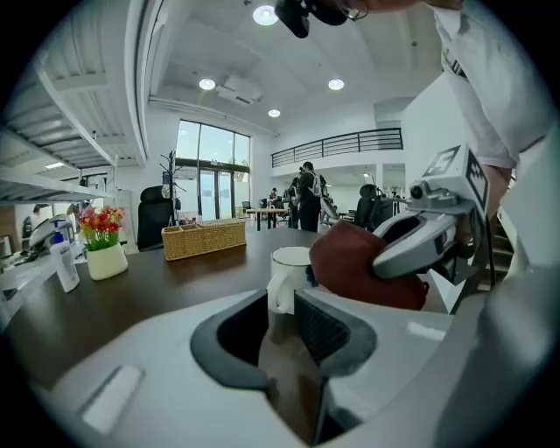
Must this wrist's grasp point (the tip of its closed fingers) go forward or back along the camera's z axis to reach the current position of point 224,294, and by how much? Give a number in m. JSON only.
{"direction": "forward", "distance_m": 0.119}

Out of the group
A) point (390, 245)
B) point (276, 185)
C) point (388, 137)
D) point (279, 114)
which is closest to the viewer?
point (390, 245)

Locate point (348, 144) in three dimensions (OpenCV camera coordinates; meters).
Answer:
(2.388, -2.835, 3.980)

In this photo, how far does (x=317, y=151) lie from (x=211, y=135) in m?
4.28

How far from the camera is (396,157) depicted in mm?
3078

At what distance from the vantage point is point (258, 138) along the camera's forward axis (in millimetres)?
5525

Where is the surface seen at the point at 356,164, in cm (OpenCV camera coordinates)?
(256.9, -206.5, 393.2)

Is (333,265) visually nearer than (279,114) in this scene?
Yes

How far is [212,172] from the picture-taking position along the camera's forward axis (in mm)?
4742

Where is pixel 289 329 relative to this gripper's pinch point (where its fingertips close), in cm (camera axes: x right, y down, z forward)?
(0.3, 10.0, 5.1)

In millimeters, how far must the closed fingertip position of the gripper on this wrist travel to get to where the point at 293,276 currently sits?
63

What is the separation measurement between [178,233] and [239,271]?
9.47 inches

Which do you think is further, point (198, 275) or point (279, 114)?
point (279, 114)

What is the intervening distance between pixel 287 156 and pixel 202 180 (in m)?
3.77

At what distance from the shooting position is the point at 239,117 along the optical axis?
4410mm

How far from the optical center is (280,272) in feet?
0.57

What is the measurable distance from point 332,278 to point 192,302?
0.24m

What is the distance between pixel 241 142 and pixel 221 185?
2.24 m

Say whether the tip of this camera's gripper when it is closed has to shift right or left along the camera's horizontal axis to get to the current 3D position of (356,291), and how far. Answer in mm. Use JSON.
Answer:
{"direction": "right", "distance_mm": 68}

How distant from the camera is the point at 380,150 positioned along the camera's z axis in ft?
11.07

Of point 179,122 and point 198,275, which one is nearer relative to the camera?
point 198,275

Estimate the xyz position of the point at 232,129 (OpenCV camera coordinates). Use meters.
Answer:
(-2.104, -4.057, 4.692)

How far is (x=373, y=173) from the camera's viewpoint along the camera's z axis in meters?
4.11

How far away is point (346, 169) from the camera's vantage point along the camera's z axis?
14.293ft

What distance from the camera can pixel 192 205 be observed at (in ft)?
14.08

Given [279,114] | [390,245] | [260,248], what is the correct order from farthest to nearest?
1. [279,114]
2. [260,248]
3. [390,245]

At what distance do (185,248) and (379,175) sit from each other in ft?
16.30
